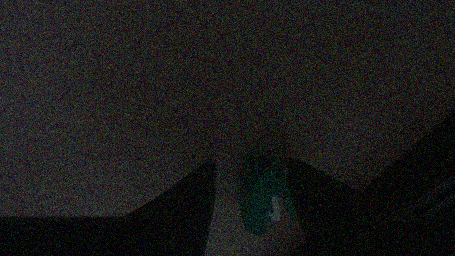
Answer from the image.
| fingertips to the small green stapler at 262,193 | 18 mm |
